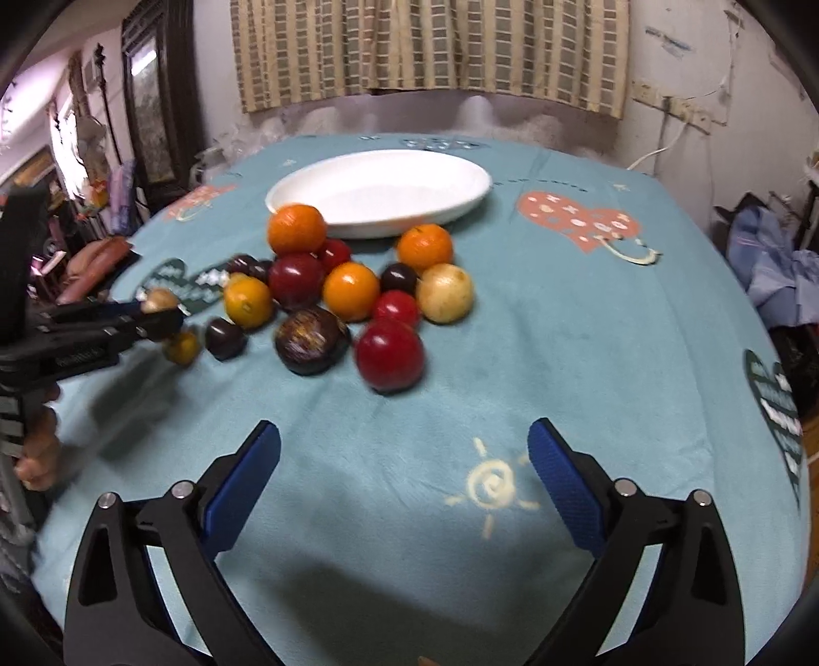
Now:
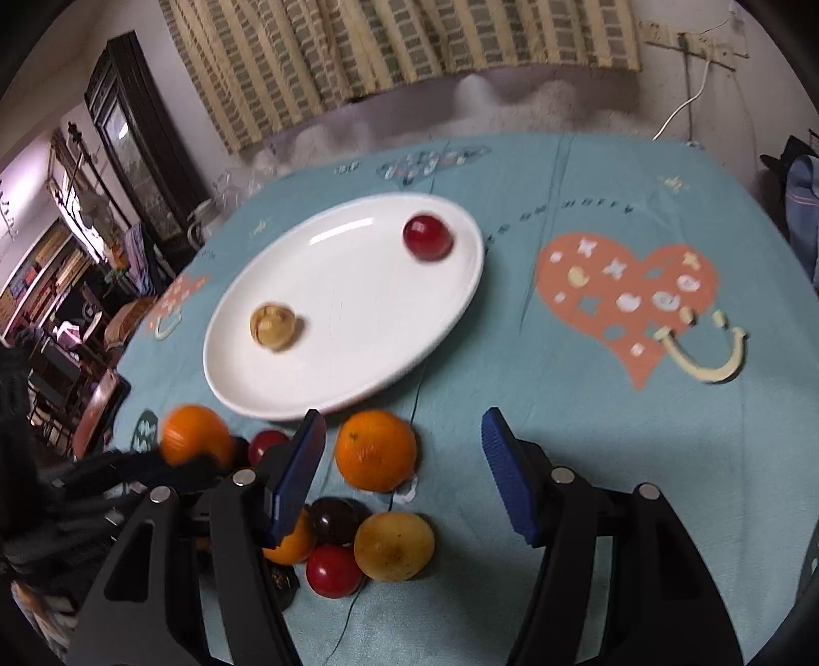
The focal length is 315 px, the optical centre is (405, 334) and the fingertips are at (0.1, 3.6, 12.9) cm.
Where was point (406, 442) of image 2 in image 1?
[449, 241]
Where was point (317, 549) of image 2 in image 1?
[383, 295]
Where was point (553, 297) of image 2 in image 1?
[530, 214]
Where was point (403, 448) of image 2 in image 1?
[448, 243]
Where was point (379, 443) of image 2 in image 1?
[436, 236]
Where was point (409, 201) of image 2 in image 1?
[436, 154]
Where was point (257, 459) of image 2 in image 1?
[326, 254]
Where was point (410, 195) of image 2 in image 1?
[436, 153]
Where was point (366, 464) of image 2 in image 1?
[426, 247]
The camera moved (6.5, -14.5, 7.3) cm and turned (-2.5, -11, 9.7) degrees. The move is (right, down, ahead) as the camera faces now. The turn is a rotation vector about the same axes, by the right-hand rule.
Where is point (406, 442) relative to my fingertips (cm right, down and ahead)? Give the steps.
Match in image 1: (449, 241)
Lens distortion: small
With the camera's turn undone = (449, 241) rotated by (2.5, 11, -9.7) degrees = (495, 210)
Parallax in y = 210 − 442 = -232 px
Pixels from centre = 210 − 334 = -124 px
Depth = (focal length × move down − pixels from centre × move ahead) ÷ parallax = (315 × (-14.5) − (-124) × 7.3) ÷ (-232) = (-4567.5 − (-905.2)) ÷ (-232) = -3662.3 ÷ (-232) = 15.8 cm
Right of the camera ≈ 0.0 cm
Down from the camera ≈ 5.6 cm
From the fingertips = (right, down, depth) − fingertips = (0.0, 5.6, 15.8) − (0.1, 3.6, 12.9) = (-0.1, 2.0, 2.9) cm
Between the fingers? no
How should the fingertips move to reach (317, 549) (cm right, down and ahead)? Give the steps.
Match in image 1: (383, 295)
Lens distortion: too large to triangulate
Depth ≈ 12.9 cm
Right of the camera ≈ -4.5 cm
Down from the camera ≈ 11.0 cm
From the fingertips = (right, down, depth) − fingertips = (-4.5, 11.0, 12.9) − (0.1, 3.6, 12.9) = (-4.6, 7.4, 0.0) cm
Between the fingers? no
